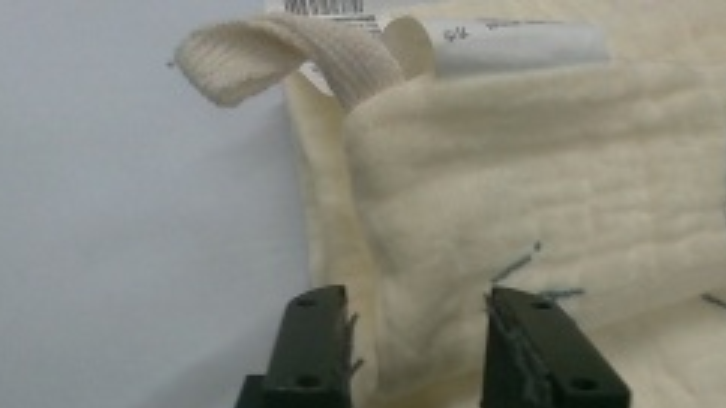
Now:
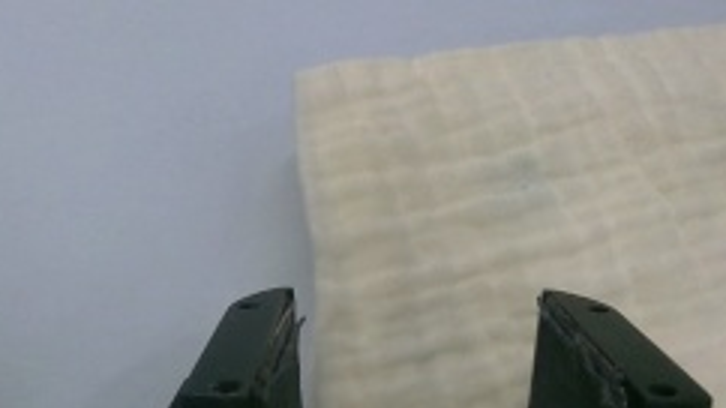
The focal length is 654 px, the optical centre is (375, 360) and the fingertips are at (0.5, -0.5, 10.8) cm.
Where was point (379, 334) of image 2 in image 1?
[348, 194]
